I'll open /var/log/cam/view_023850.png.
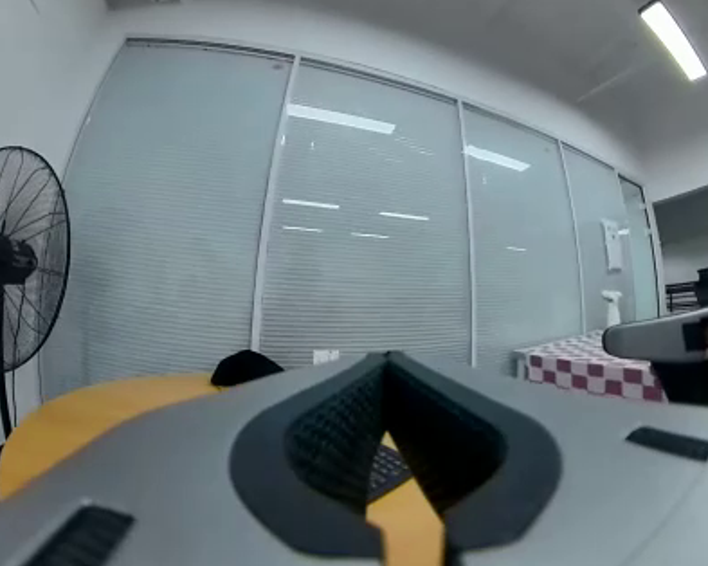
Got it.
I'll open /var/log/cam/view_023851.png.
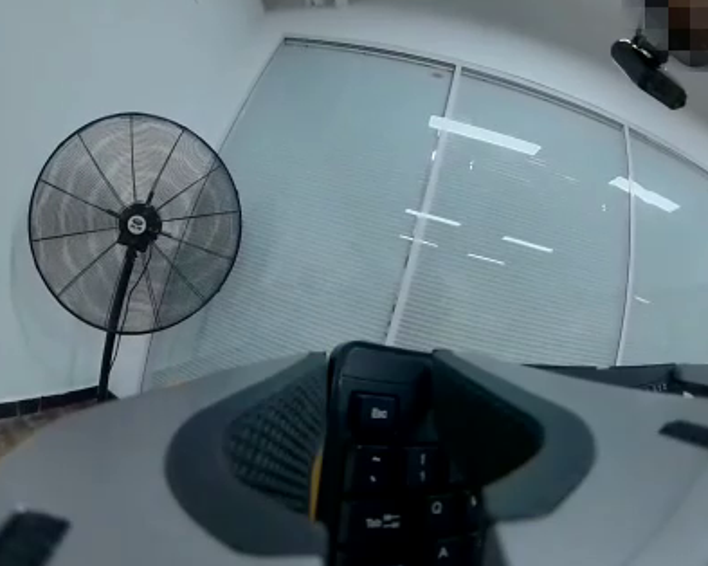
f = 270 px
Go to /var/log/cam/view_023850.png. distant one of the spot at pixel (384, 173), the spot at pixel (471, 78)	the spot at pixel (471, 78)
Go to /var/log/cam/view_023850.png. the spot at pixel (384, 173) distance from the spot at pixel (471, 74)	1.33 meters
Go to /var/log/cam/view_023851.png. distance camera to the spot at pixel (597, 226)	0.95 meters
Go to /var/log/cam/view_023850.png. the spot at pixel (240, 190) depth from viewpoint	1.23 meters
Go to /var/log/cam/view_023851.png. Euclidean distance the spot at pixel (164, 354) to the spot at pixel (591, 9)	3.28 meters
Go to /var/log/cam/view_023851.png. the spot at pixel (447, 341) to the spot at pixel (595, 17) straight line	2.36 meters
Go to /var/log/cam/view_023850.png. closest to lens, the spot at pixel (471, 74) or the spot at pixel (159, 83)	the spot at pixel (159, 83)
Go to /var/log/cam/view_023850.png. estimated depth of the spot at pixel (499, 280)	1.63 meters
